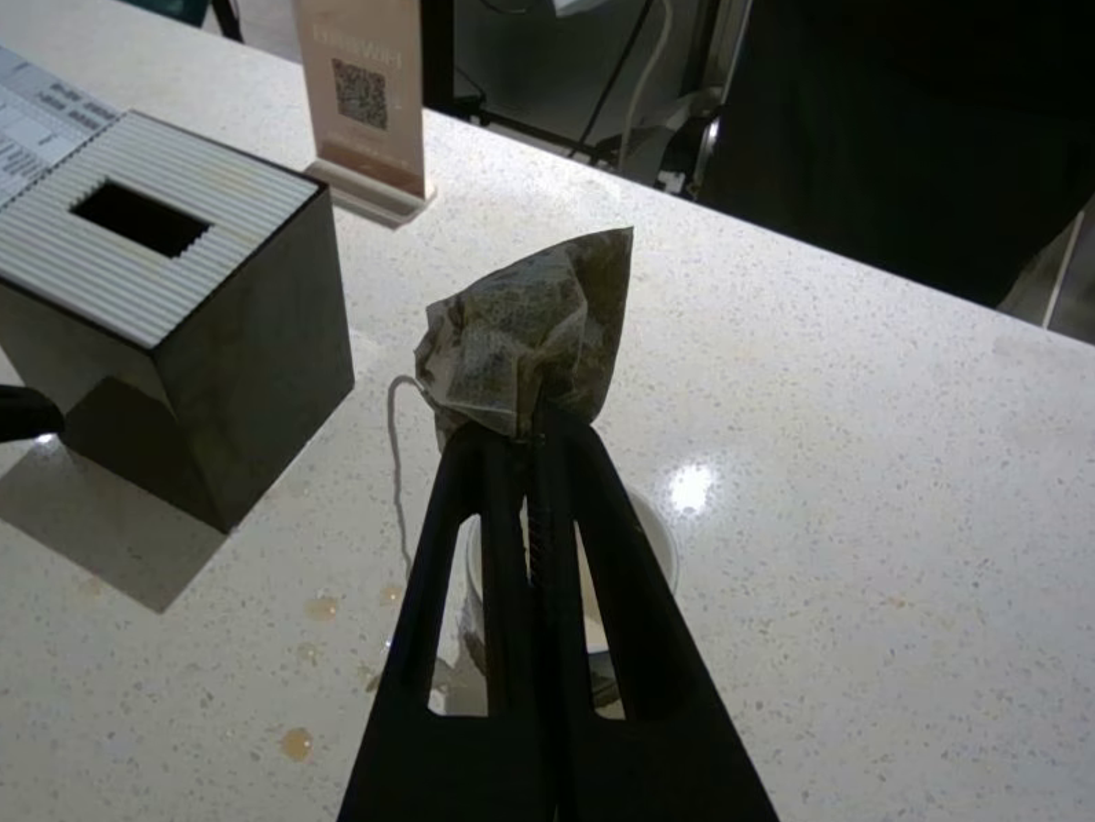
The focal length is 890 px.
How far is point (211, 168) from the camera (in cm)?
44.2
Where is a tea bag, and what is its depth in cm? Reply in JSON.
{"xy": [516, 347], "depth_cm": 14.1}
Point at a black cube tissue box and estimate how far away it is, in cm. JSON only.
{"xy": [149, 276], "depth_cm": 40.0}
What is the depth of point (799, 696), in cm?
43.3
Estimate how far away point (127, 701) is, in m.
0.448
